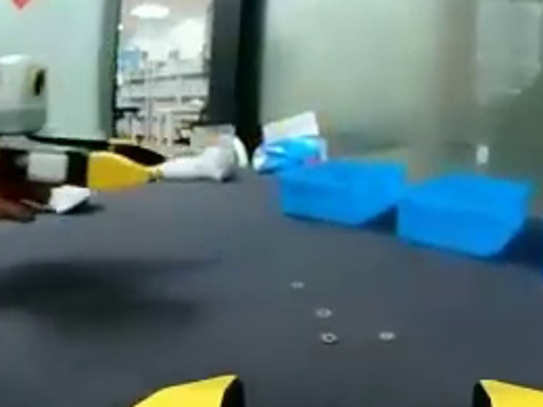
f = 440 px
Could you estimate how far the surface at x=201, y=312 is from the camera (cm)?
30.9 cm, roughly.
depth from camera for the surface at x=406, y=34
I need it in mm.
Roughly 718 mm from the viewpoint.
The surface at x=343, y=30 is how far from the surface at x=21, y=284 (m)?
About 0.735 m, straight-line.
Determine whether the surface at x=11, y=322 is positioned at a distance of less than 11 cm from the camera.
No
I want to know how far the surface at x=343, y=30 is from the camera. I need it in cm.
Close to 82.6 cm.
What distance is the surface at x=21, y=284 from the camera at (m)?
Close to 0.334 m.
